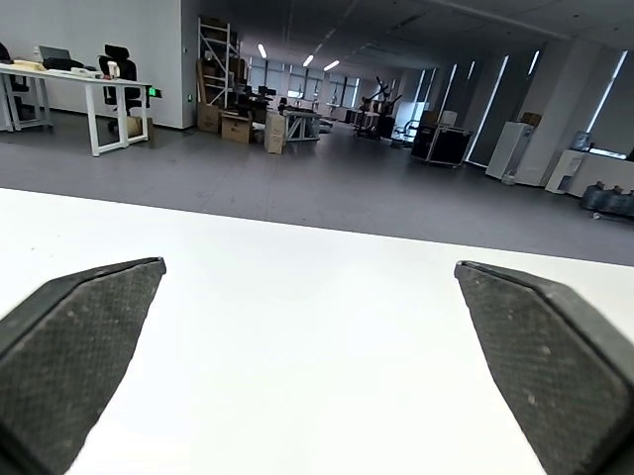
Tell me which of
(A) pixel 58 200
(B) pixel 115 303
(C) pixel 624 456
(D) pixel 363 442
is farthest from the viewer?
(A) pixel 58 200

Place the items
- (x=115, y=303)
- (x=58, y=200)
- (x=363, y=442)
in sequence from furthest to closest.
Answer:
1. (x=58, y=200)
2. (x=363, y=442)
3. (x=115, y=303)

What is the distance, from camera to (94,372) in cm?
6.8

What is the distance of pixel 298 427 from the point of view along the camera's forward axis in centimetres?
19.7

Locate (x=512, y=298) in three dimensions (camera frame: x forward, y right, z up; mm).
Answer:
(71, 47, -11)

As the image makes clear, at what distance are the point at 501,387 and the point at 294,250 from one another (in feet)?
0.978

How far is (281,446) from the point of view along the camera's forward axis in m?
0.185

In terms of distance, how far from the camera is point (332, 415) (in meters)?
0.203

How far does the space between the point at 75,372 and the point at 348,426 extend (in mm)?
178

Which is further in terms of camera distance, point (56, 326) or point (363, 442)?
point (363, 442)

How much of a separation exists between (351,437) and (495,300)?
0.521ft

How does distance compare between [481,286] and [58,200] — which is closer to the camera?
[481,286]

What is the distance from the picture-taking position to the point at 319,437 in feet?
0.634

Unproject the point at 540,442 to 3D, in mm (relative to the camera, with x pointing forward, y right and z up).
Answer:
(60, 45, -38)

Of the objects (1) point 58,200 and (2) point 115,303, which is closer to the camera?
(2) point 115,303

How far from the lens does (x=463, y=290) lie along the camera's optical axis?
0.311 feet

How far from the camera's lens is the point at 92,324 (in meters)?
0.067

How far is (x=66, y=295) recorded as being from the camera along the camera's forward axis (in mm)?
61

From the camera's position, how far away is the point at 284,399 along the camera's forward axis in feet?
0.679

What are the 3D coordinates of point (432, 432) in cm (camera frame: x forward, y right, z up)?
(20.5, 7.9, -12.3)

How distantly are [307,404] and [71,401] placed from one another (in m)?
0.169

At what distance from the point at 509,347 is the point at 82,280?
100mm

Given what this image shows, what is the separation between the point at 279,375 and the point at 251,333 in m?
0.045
